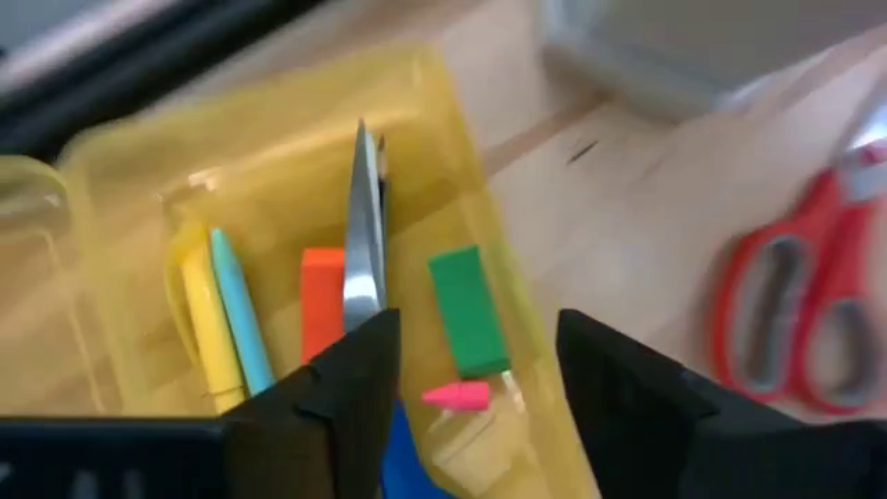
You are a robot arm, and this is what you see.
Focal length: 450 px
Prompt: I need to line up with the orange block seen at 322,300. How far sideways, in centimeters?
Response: 5.4 cm to the left.

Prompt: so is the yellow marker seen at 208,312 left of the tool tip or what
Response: Yes.

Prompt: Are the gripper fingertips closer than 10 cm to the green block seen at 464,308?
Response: Yes.

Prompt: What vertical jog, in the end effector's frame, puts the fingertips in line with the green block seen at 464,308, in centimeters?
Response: 2.1 cm down.

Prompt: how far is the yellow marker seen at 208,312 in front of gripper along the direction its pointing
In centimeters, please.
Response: 4.3 cm.

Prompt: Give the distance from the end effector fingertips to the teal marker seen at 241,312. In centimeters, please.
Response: 9.6 cm.

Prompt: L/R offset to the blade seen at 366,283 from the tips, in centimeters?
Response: 3.7 cm to the left.

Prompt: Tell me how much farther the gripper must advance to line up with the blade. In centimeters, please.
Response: 4.4 cm.

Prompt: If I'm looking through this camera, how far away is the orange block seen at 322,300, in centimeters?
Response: 16.0 cm.

